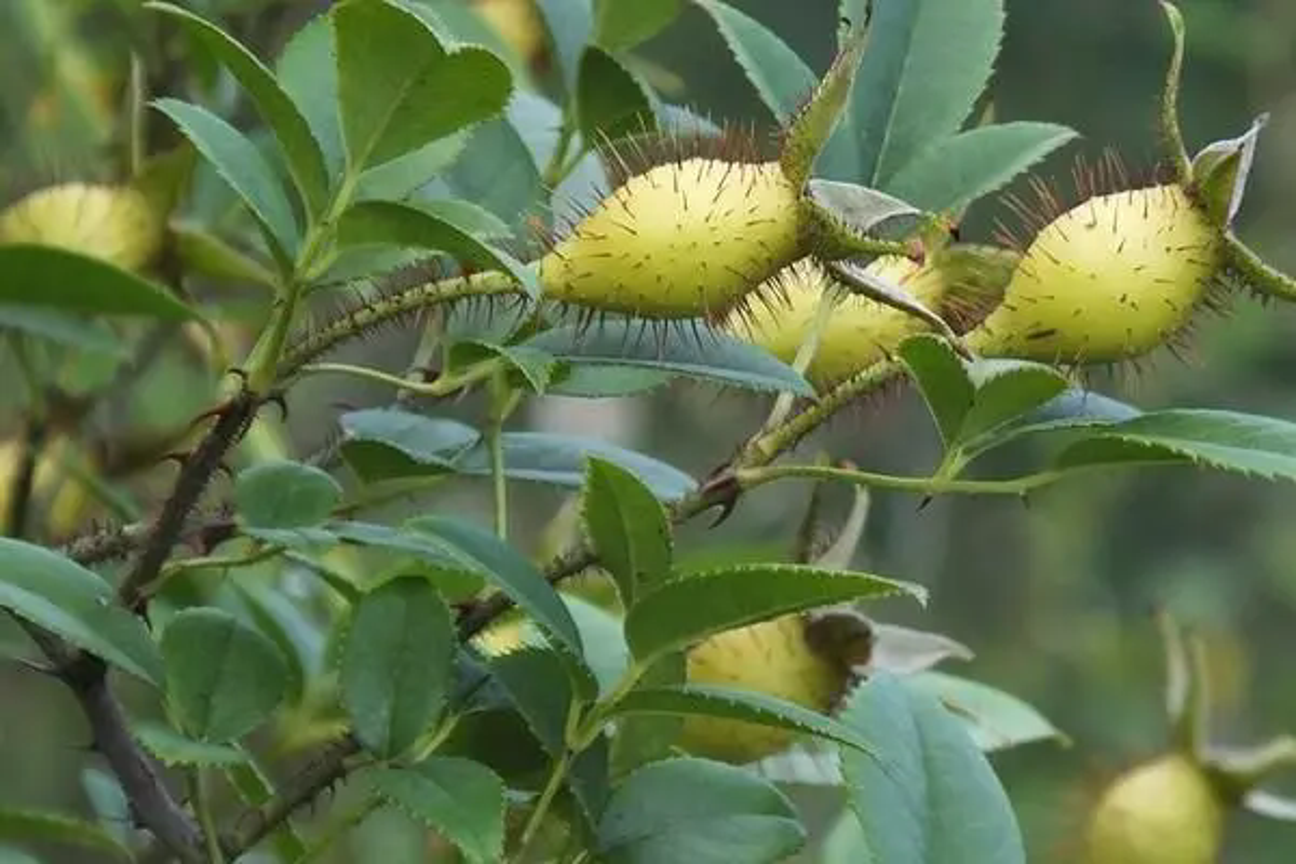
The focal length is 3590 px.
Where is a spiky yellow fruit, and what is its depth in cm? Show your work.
Pixel: (679, 240)
Opposite edges: (541, 281), (798, 206)
Apparent size = √((798 - 541)² + (281 - 206)²) = 268 px
Physical size ≈ 3.2 cm
Depth = focal length × physical size / apparent size = 3590 × 3.2 / 268 = 42.9 cm
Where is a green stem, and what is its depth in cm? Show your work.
Pixel: (891, 482)
Opposite edges: (735, 474), (1068, 474)
Apparent size = 1068 - 735 = 333 px
Physical size ≈ 4.1 cm
Depth = focal length × physical size / apparent size = 3590 × 4.1 / 333 = 44.2 cm
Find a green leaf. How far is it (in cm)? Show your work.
Pixel: (741, 601)
Opposite edges: (627, 623), (919, 586)
Apparent size = √((919 - 627)² + (623 - 586)²) = 294 px
Physical size ≈ 3.4 cm
Depth = focal length × physical size / apparent size = 3590 × 3.4 / 294 = 41.5 cm
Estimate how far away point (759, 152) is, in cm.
44.4
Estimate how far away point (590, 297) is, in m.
0.437
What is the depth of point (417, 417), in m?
0.496
